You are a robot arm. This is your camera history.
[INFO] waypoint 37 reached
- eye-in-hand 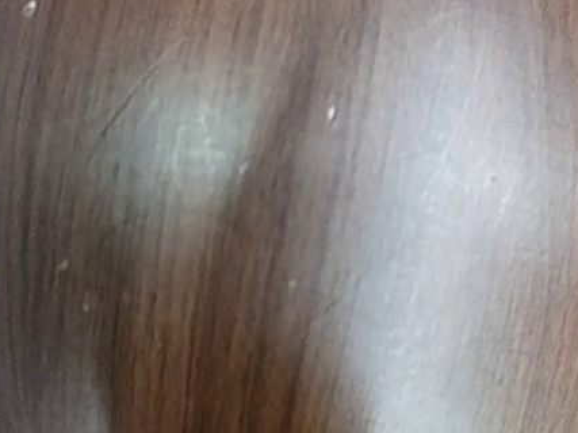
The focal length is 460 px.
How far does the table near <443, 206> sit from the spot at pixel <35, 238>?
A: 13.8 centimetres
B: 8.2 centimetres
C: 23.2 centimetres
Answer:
B
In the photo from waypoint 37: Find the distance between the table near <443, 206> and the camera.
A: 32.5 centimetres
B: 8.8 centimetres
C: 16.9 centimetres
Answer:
B
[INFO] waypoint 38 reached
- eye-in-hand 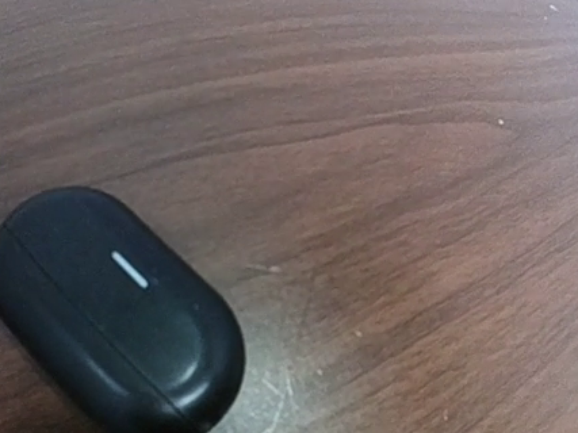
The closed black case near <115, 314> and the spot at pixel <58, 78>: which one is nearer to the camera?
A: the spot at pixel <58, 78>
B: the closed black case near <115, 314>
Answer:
B
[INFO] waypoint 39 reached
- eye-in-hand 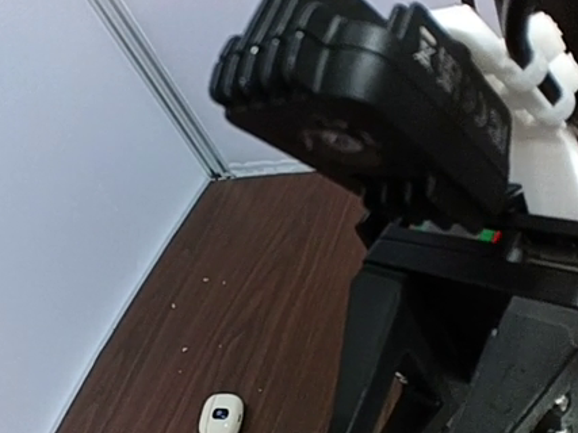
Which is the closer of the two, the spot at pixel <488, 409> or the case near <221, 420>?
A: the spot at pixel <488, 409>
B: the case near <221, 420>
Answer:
A
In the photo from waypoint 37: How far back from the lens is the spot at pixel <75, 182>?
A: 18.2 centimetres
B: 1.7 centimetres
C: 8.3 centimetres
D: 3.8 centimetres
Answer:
C
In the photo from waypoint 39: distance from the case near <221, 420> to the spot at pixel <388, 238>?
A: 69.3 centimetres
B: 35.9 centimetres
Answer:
B
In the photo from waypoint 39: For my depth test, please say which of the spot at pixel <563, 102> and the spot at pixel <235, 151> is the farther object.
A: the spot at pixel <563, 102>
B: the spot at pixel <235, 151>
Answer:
B
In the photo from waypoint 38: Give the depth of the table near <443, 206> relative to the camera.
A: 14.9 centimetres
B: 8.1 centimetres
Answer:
A
